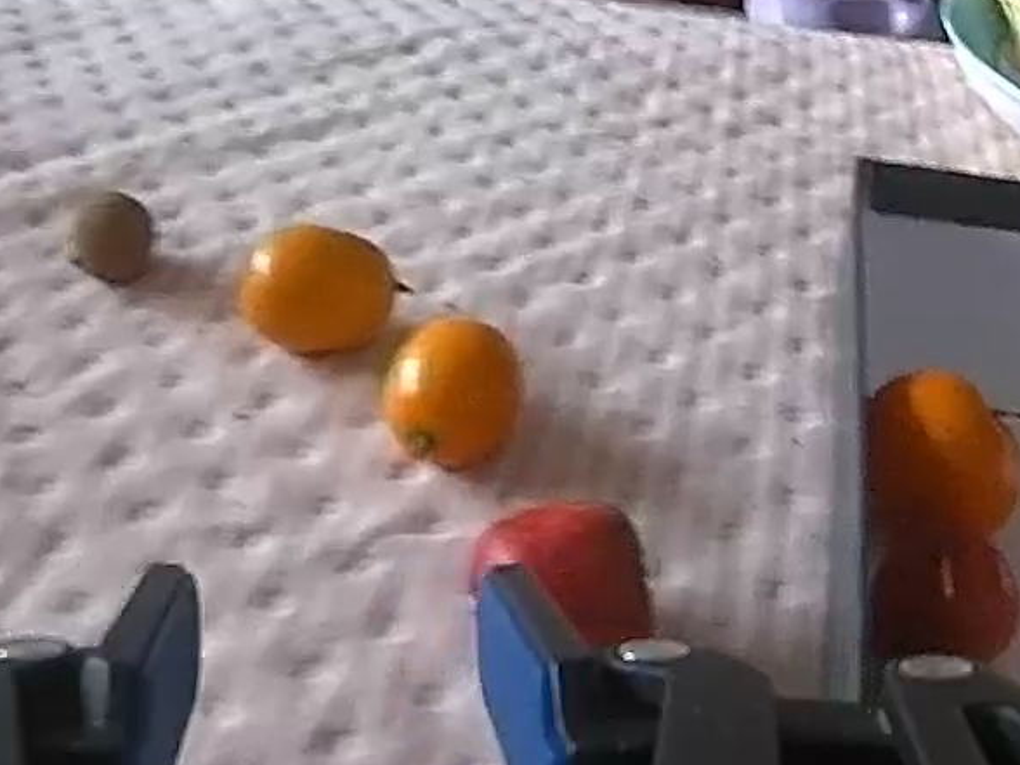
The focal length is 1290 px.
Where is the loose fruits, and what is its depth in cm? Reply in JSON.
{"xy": [318, 292], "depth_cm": 31.8}
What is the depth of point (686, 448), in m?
0.294
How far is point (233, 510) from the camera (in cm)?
28.2
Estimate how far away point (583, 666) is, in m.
0.102
